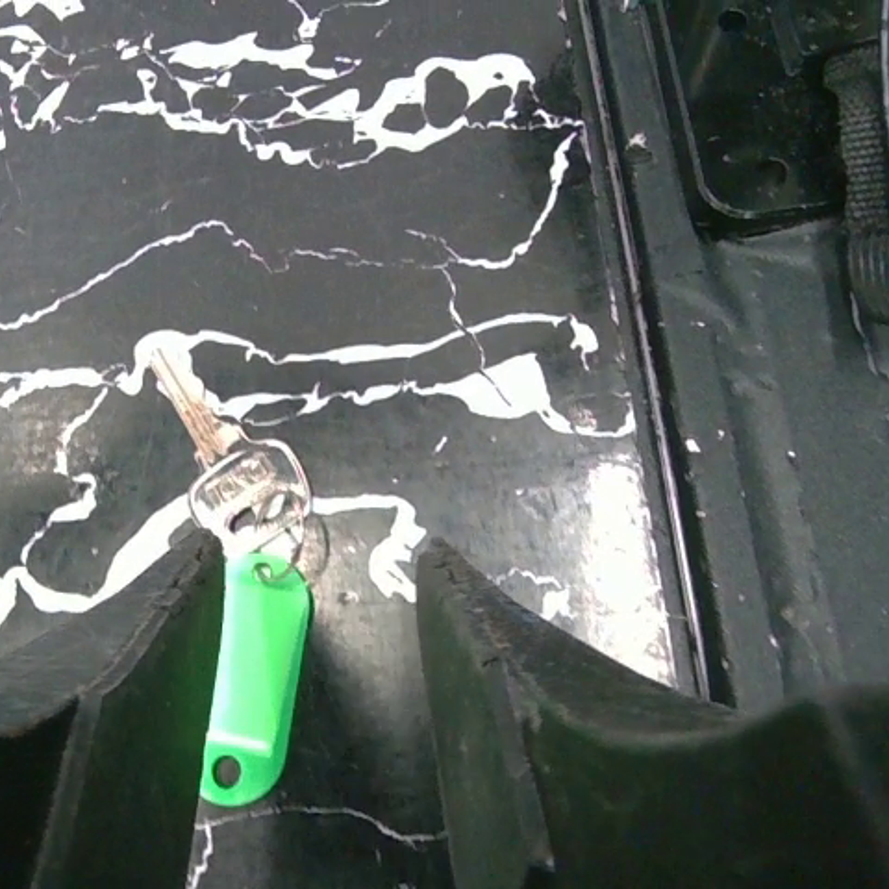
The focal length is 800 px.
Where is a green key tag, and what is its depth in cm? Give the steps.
Pixel: (265, 606)
Edges: (243, 804), (272, 556)
Size in pixels = sqrt((272 - 243)^2 + (804 - 556)^2) = 250 px
Actual size ≈ 4.8 cm
Depth = focal length * actual size / size in pixels = 800 * 4.8 / 250 = 15.4 cm
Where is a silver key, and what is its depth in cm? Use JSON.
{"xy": [249, 495], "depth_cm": 17.2}
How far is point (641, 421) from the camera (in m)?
0.164
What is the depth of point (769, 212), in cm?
16.7
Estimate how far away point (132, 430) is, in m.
0.182
